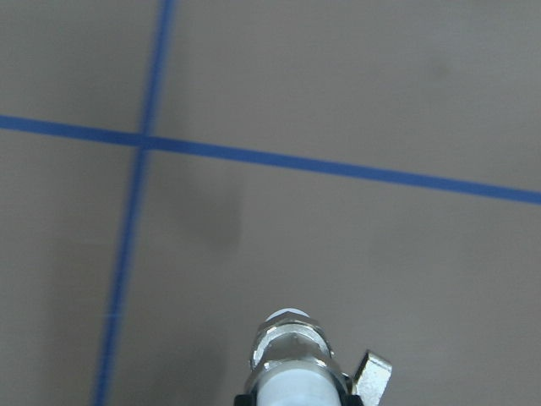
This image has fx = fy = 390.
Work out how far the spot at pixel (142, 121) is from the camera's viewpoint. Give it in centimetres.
Around 30.4 centimetres.
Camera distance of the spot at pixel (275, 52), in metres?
Around 0.308 metres.
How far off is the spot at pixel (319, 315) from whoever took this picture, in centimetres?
Around 31.9 centimetres.
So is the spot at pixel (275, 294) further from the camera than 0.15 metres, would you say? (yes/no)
Yes.
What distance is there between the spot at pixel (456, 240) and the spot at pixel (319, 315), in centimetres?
Around 12.9 centimetres.
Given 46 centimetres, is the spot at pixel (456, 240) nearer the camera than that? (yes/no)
Yes.
